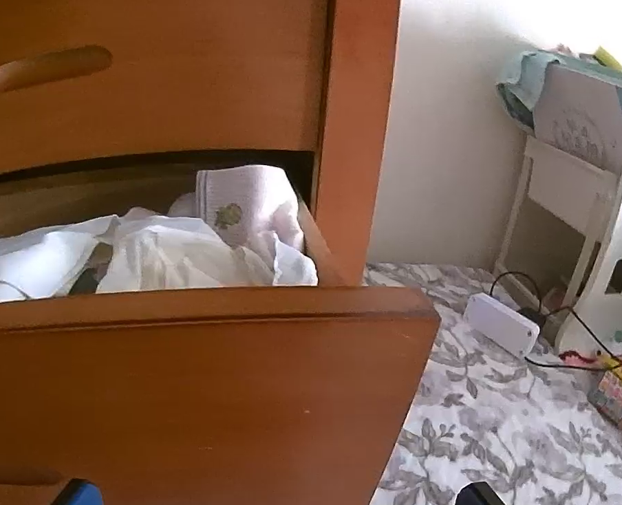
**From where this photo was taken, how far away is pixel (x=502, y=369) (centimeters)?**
52.7

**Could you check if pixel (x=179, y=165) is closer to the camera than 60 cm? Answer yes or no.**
yes

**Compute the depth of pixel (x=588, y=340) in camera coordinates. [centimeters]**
57.5

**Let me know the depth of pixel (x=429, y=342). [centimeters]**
13.5

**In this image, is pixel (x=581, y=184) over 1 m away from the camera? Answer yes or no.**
no

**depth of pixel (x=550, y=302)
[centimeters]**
73.7

